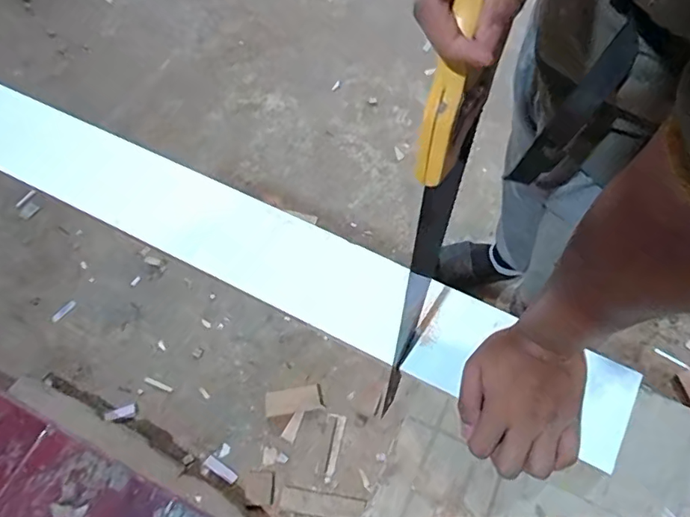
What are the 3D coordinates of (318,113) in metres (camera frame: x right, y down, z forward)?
(-0.071, -0.421, 1.490)

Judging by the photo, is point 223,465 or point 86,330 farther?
point 86,330

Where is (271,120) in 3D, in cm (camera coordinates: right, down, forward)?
(-20.7, -39.9, 150.2)

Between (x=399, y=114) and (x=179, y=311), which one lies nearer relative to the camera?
(x=179, y=311)

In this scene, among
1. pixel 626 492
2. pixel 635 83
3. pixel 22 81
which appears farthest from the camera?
pixel 22 81

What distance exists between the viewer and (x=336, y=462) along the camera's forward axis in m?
1.103

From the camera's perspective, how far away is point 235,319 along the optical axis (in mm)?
1272

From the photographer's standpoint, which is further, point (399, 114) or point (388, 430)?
point (399, 114)

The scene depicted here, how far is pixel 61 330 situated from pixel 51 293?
0.406 feet

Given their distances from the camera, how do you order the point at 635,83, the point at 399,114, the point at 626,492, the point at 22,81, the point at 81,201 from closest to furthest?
the point at 635,83
the point at 626,492
the point at 81,201
the point at 399,114
the point at 22,81

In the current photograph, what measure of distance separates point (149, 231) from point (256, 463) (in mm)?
728

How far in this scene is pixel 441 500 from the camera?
0.428 meters

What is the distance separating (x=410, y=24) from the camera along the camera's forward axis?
61.82 inches

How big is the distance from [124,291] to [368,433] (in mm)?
701

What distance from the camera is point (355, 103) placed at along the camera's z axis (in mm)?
1478

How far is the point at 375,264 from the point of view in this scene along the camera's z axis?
20.21 inches

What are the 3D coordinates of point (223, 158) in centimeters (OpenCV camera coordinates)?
(-32.7, -27.3, 143.0)

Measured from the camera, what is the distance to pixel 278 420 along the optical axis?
1.144 m

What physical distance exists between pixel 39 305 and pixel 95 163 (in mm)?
875

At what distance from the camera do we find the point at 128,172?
1.923 ft

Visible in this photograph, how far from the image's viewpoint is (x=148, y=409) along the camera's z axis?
3.831ft

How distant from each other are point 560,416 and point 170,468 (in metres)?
0.873

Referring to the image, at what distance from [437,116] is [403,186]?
3.536 ft
